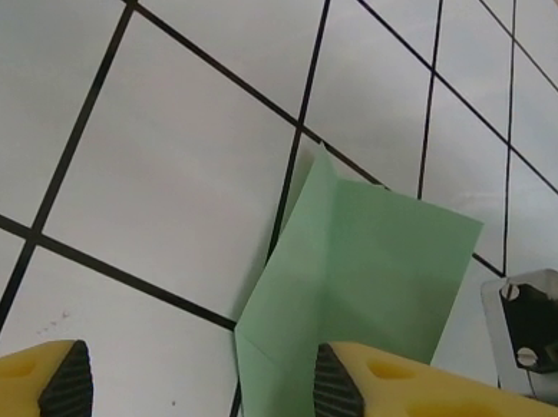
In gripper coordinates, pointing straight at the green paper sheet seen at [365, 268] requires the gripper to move down.
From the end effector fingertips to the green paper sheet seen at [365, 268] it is 19.0 cm.
